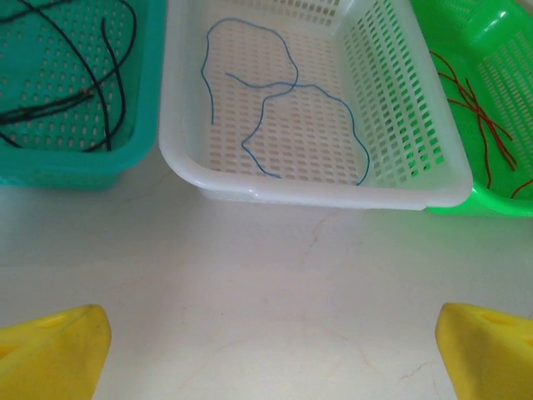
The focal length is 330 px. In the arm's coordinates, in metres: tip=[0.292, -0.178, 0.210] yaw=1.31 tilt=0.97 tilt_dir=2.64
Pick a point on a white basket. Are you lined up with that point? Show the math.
White basket: at (361, 49)
Where the gripper would land, going straight down: (191, 352)
Gap right in the picture ≈ 0.175 m
Gap up in the picture ≈ 0.354 m
Picture right, in the arm's axes = (cos(yaw), sin(yaw)) = (cos(1.31), sin(1.31)) = (0.258, 0.966)
Picture up, in the arm's axes = (-sin(yaw), cos(yaw)) = (-0.966, 0.258)
Move = gap right × picture right + gap up × picture up = 0.175 × (0.258, 0.966) + 0.354 × (-0.966, 0.258) = (-0.297, 0.260) m
Target = tip + move = (0.292, -0.178) + (-0.297, 0.260) = (-0.005, 0.082) m
Length of the move = √((-0.297)² + 0.260²) = 0.395 m
Lined up (within 0.02 m)? 0.395 ≥ 0.02, so no
